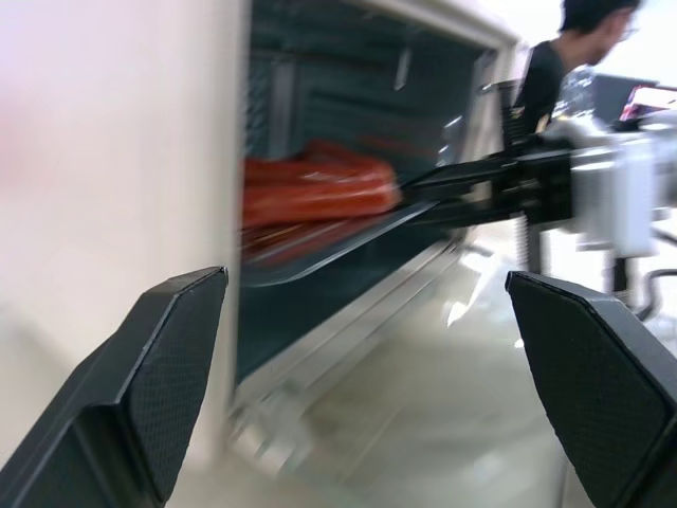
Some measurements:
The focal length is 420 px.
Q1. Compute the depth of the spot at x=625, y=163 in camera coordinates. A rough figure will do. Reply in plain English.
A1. The spot at x=625, y=163 lies at roughly 16 centimeters from the camera.

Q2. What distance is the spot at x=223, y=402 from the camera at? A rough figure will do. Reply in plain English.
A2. The camera depth at the spot at x=223, y=402 is 15 centimeters.

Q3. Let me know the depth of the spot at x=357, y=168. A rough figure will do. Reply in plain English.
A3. From the lens, the spot at x=357, y=168 is about 24 centimeters away.

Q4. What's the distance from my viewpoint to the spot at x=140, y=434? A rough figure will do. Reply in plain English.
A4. The spot at x=140, y=434 lies at roughly 6 centimeters from the camera.

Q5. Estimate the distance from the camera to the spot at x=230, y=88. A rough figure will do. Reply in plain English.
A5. Measured from the camera, the spot at x=230, y=88 is 11 centimeters away.

